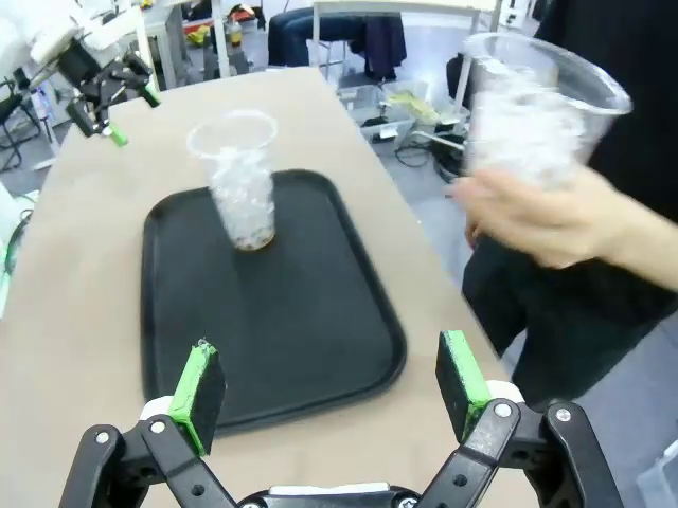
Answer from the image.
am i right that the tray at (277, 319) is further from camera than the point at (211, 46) No
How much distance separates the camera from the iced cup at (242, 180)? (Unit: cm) Depth: 37.3 centimeters.
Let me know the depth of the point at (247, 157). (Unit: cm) Around 35.5 centimeters.
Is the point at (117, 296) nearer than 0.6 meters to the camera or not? Yes
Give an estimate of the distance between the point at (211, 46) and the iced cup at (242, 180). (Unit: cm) 286.8 centimeters
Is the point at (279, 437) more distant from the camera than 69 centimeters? No
